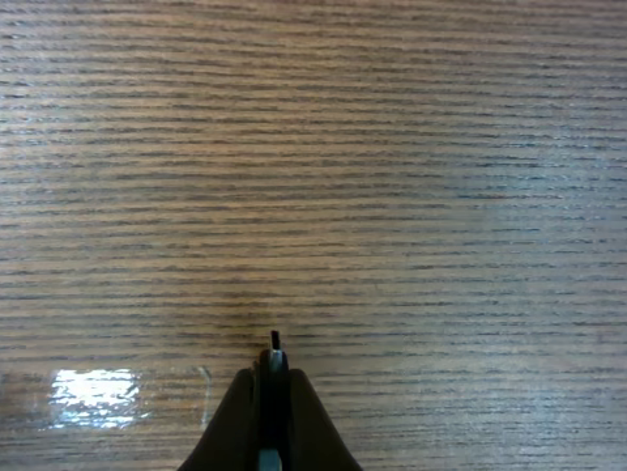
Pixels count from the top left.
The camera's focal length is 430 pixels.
- Based on this photo, what's the distance between the spot at (335, 334) and the spot at (508, 39) (centimeters)?
- 7.5 cm
- From this vantage point, how far off is the spot at (419, 217) (centimeters)?
- 10.0 cm
- Looking at this photo, what's the depth of the spot at (294, 109) (centimeters)?
- 8.9 cm
- Compared with the spot at (46, 172), is the spot at (335, 334) closer to the camera?
- No
